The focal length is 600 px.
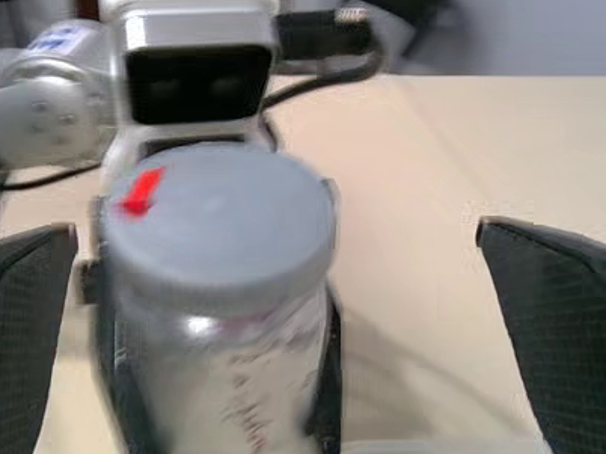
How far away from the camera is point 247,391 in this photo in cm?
10.7

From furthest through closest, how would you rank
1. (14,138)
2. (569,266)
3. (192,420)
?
(14,138), (192,420), (569,266)

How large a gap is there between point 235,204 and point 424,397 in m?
0.247

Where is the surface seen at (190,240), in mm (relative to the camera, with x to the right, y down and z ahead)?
(-19, 2, 97)

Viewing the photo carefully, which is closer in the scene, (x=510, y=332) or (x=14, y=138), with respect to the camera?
(x=510, y=332)

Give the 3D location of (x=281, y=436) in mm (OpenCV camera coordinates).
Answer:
(-5, 42, 121)

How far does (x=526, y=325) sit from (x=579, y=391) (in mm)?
15

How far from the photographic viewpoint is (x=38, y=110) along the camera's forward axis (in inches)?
9.50

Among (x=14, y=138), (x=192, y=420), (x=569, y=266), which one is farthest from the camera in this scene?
(x=14, y=138)

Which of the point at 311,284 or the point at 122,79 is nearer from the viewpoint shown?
the point at 311,284

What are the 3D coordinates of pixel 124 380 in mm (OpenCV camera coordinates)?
(-36, 31, 116)

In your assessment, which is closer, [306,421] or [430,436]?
[306,421]

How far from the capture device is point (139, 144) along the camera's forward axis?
0.590 ft

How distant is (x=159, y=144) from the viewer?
0.181 metres

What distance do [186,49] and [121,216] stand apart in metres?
0.063

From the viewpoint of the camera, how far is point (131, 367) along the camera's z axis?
11.3cm

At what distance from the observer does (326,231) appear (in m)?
0.104

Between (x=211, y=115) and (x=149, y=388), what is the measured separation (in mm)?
89

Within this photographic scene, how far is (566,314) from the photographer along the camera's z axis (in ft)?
0.272

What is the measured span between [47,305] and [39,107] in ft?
0.601

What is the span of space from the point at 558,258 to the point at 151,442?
8.5 centimetres

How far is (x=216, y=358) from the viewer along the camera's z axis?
10.0cm

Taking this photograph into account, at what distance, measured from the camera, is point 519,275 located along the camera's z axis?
0.096 meters
